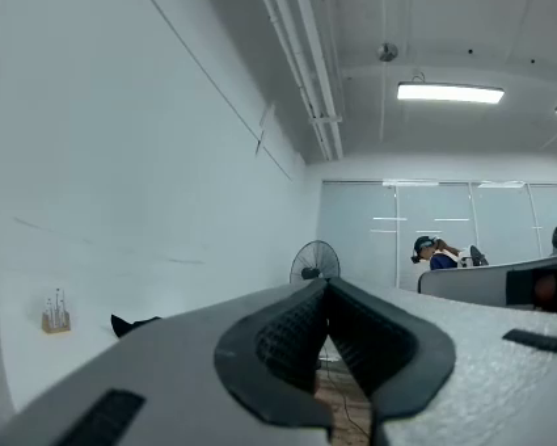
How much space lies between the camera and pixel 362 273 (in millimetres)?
2452

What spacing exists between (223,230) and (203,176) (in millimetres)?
423

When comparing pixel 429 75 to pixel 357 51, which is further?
pixel 357 51

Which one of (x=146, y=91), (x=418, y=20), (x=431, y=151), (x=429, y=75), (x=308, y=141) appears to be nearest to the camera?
(x=146, y=91)

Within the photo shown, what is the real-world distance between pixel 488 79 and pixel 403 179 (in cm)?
188.0

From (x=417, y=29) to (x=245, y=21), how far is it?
1992 millimetres

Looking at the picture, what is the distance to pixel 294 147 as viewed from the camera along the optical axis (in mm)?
2554

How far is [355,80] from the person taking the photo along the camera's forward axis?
2234mm

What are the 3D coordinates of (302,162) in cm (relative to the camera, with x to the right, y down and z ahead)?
(34.1, -92.0, 289.0)

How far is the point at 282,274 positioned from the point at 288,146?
1.616 meters

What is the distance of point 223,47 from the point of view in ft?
3.614

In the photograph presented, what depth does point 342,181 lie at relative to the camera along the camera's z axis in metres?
2.751

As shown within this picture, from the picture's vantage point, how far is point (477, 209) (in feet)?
6.173

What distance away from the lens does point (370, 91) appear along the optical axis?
2.330m

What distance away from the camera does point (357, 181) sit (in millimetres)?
2663

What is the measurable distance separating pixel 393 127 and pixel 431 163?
0.849 meters

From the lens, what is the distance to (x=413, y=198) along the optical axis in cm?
229.5

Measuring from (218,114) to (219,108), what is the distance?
50 millimetres

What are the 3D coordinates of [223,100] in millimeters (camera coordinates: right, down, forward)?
(-429, -850, 1256)

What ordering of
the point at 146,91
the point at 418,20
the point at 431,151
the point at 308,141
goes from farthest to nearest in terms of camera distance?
the point at 308,141 → the point at 431,151 → the point at 418,20 → the point at 146,91

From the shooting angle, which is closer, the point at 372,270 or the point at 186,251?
the point at 186,251

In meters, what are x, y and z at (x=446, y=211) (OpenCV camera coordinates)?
(2.223, -0.058, 2.080)

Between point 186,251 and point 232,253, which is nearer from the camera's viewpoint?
point 186,251
